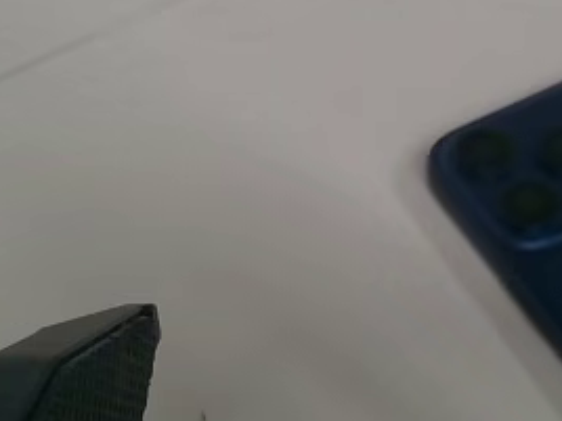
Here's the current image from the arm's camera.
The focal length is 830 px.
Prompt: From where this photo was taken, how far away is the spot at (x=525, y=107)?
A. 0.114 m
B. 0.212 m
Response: B

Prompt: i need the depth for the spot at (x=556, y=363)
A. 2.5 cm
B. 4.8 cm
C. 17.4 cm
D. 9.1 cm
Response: C

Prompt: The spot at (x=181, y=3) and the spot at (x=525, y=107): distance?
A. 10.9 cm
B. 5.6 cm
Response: A

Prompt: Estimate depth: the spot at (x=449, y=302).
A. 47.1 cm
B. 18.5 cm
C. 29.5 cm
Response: B

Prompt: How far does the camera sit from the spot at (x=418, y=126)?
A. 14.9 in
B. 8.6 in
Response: B

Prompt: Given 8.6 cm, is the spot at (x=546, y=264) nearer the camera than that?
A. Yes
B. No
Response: B

